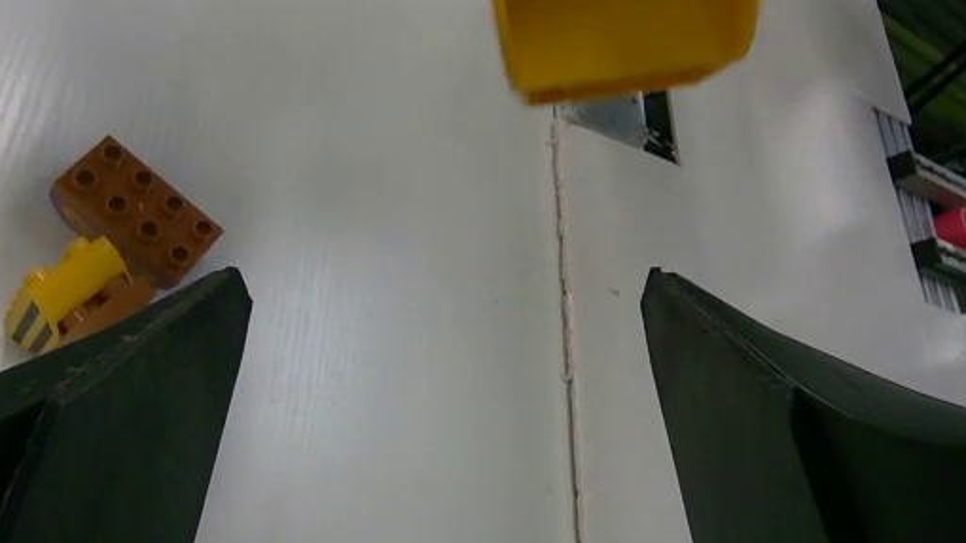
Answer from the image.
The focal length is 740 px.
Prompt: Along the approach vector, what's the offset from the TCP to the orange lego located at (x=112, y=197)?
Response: 11.2 cm.

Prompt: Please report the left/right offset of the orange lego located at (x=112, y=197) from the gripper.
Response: 14.0 cm left.

